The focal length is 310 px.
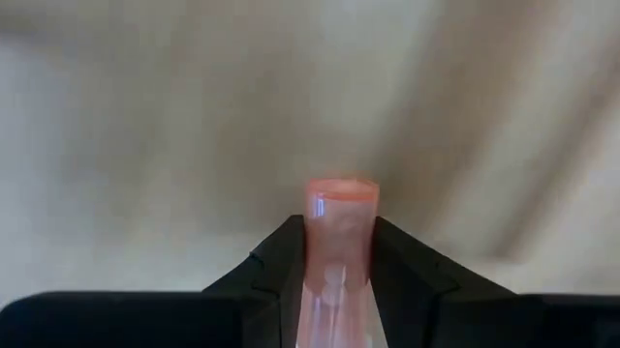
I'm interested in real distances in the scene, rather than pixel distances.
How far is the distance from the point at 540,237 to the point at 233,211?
0.415 feet

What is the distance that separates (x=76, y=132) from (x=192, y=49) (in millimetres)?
44

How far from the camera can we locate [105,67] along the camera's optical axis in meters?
0.091

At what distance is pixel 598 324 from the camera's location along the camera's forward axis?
0.119 feet

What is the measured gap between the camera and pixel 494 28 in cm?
10.5

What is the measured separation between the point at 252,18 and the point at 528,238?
0.449 ft

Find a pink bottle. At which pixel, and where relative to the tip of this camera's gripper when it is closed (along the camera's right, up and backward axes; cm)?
[338,241], offset (-0.2, -0.2, 0.8)

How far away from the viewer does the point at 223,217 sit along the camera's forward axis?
10.9 centimetres

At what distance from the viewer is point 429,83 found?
10.7cm

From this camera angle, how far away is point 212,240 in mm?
111

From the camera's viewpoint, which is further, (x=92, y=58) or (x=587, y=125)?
(x=587, y=125)

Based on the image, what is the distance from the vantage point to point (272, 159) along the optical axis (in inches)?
4.18

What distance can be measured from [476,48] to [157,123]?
10.8cm

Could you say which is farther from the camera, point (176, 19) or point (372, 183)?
point (372, 183)

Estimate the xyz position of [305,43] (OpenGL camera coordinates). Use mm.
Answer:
(-2, 42, -98)

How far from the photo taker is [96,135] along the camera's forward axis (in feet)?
0.315

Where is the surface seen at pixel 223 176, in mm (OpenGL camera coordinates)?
(-30, 0, -105)

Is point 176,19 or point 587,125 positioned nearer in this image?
point 176,19
